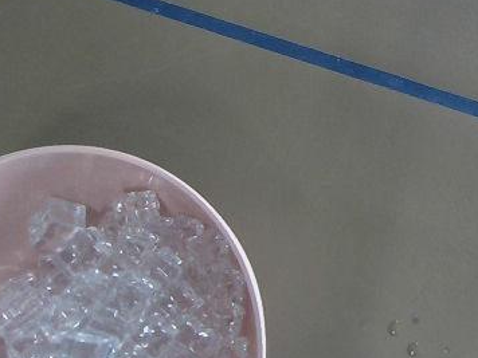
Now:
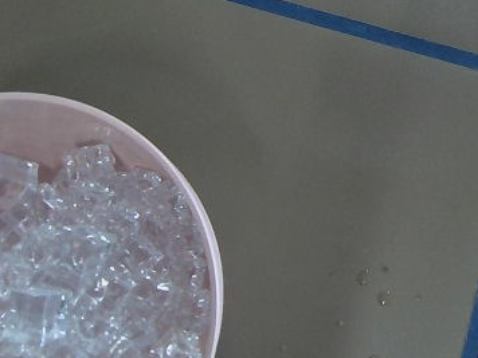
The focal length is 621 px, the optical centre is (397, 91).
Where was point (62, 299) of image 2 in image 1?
[110, 346]
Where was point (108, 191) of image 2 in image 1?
[153, 237]
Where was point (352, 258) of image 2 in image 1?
[383, 308]
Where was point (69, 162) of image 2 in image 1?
[117, 208]
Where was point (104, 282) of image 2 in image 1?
[149, 328]
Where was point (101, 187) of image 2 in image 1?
[146, 233]
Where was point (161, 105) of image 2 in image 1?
[204, 150]
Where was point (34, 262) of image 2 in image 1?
[82, 306]
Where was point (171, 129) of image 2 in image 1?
[212, 174]
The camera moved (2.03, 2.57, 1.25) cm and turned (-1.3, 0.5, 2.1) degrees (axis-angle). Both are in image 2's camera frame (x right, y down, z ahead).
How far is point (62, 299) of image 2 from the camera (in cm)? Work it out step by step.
Match in image 1: (110, 346)
Lens distortion: small
Corrected for the turn = (110, 346) rotated by (1.3, -0.5, -2.1) degrees = (115, 341)
Parallax in x = 115 - 62 = 53 px
Pixels from centre = 115 - 397 = -282 px
Depth = (focal length * move right - pixels from centre * move ahead) / parallax = (621 * 2.03 - (-282) * 1.25) / 53 = (1260.63 - (-352.5)) / 53 = 1613.13 / 53 = 30.4 cm
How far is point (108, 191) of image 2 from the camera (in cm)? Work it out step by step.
Match in image 1: (153, 237)
Lens distortion: small
Corrected for the turn = (153, 237) rotated by (1.3, -0.5, -2.1) degrees = (153, 232)
Parallax in x = 153 - 108 = 45 px
Pixels from centre = 153 - 397 = -244 px
Depth = (focal length * move right - pixels from centre * move ahead) / parallax = (621 * 2.03 - (-244) * 1.25) / 45 = (1260.63 - (-305)) / 45 = 1565.63 / 45 = 34.8 cm
